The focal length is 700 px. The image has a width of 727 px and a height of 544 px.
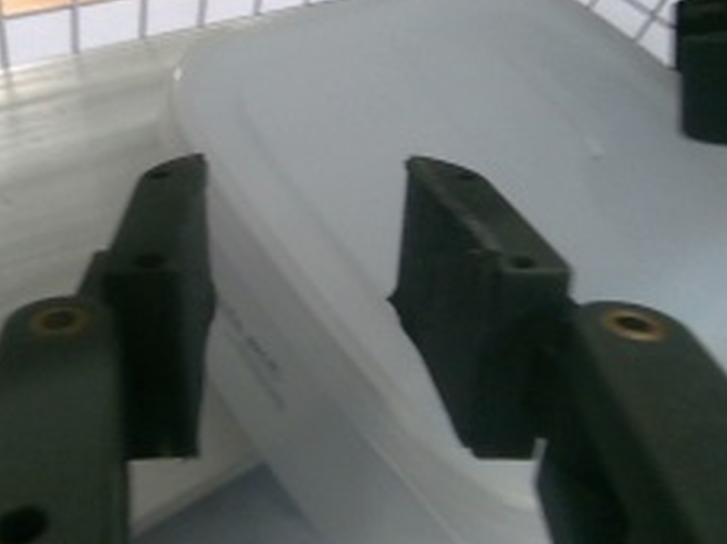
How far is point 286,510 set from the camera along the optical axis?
0.168 meters

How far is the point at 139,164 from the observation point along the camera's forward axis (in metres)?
0.202

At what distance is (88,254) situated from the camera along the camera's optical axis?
177 millimetres

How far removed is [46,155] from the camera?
195 millimetres

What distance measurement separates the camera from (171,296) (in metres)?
0.076

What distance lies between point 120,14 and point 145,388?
24.0cm

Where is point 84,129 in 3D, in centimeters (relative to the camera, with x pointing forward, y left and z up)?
(20.6, 8.7, 4.5)

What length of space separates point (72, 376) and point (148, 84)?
0.186 metres

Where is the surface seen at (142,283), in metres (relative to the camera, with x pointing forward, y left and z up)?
(0.075, 0.025, -0.001)

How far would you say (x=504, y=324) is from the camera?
83mm

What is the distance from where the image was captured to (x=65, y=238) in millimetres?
179

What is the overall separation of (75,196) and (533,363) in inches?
5.83

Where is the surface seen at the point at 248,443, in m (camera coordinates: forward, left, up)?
(0.161, 0.027, -0.040)

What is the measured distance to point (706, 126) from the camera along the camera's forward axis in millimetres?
160

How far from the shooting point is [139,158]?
0.204 metres

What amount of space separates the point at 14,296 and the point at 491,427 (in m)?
0.127

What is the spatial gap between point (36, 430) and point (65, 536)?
0.012 m

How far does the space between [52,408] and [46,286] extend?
4.84 inches
